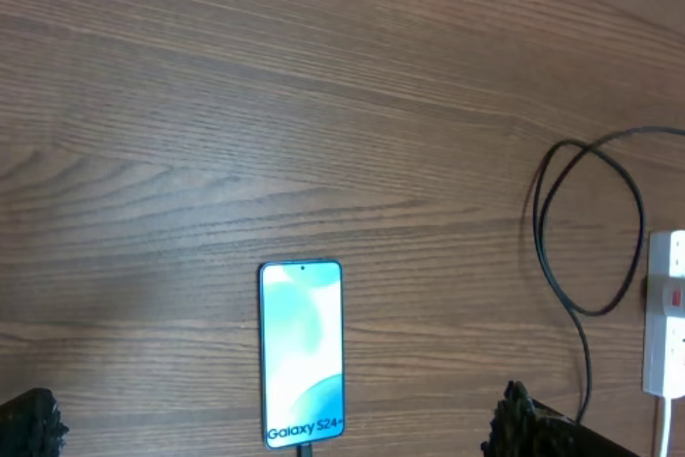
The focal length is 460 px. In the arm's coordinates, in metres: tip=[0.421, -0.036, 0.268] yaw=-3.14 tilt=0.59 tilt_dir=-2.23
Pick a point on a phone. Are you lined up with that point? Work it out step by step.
Phone: pixel (303, 339)
Spot straight below the gripper: (145, 294)
Error right in the image ≈ 0.130 m
Error up in the image ≈ -0.040 m
Image right, in the arm's axes = (cos(yaw), sin(yaw)) = (cos(-3.14), sin(-3.14)) = (-1.000, -0.002)
Image up, in the arm's axes = (-sin(yaw), cos(yaw)) = (0.002, -1.000)
Move = error right × image right + error up × image up = 0.130 × (-1.000, -0.002) + (-0.040) × (0.002, -1.000) = (-0.130, 0.040) m
Goal = tip + move = (0.421, -0.036) + (-0.130, 0.040) = (0.291, 0.004) m
Length of the move = √((-0.130)² + 0.040²) = 0.136 m
Lined up (within 0.02 m)? 0.136 ≥ 0.02, so no
